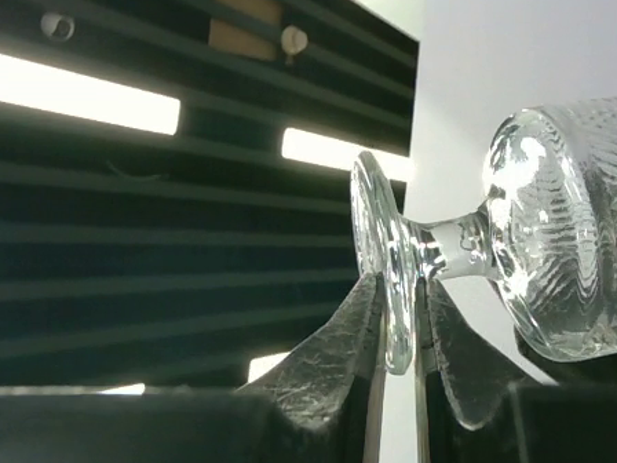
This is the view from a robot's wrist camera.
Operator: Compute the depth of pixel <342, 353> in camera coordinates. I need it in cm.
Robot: 9.3 cm
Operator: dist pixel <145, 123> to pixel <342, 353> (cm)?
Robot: 191.7 cm
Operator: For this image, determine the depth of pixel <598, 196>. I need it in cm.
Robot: 12.1 cm
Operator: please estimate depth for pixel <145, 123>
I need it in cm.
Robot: 191.3 cm
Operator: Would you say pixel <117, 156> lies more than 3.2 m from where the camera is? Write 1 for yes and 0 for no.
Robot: 0
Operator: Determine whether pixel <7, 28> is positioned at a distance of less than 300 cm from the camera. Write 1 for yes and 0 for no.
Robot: 1
